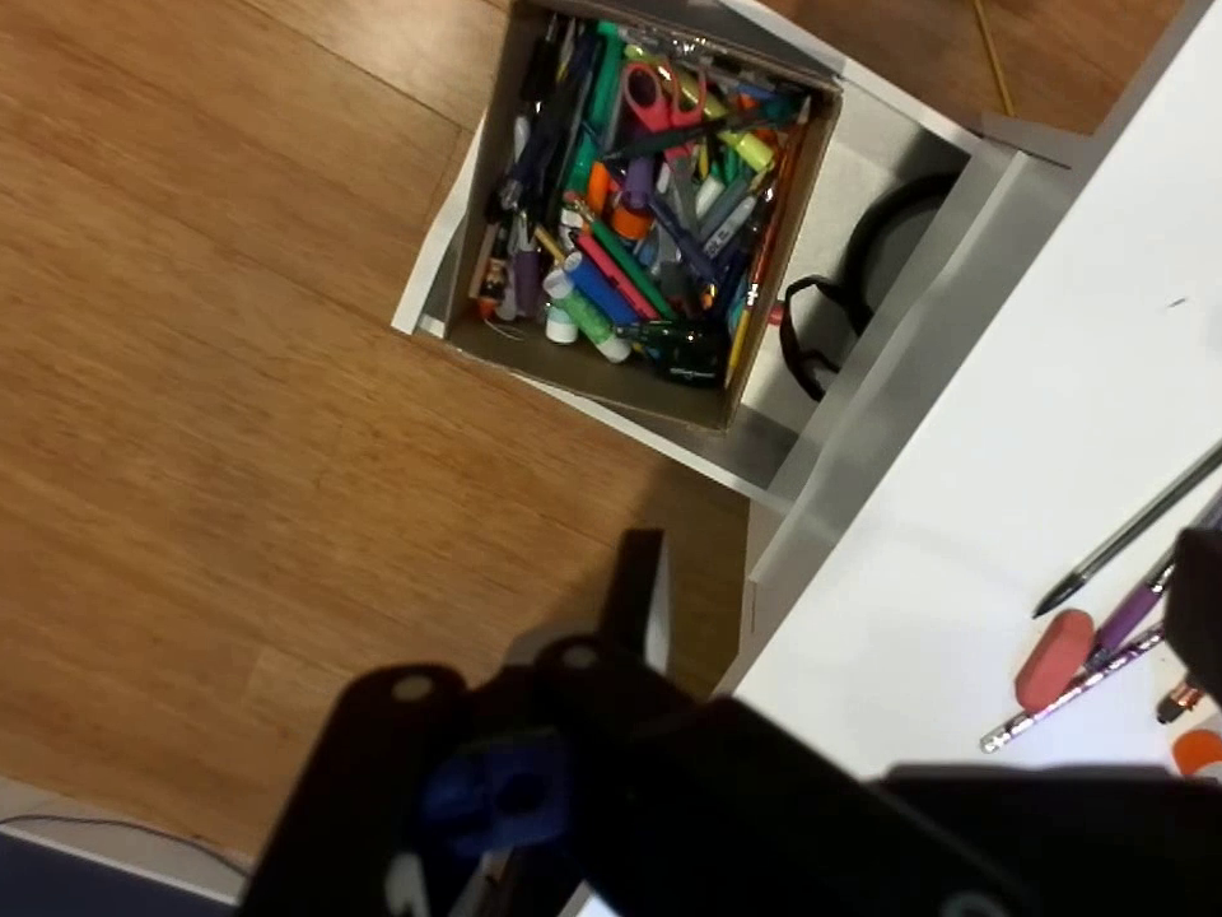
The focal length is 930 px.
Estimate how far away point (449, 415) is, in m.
1.248
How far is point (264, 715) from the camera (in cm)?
146.2
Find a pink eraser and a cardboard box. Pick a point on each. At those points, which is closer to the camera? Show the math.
Pink eraser: at (1057, 657), depth: about 46.7 cm
Cardboard box: at (626, 386), depth: about 65.8 cm
Comparison: 46.7 < 65.8
Answer: pink eraser
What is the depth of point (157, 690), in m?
1.452
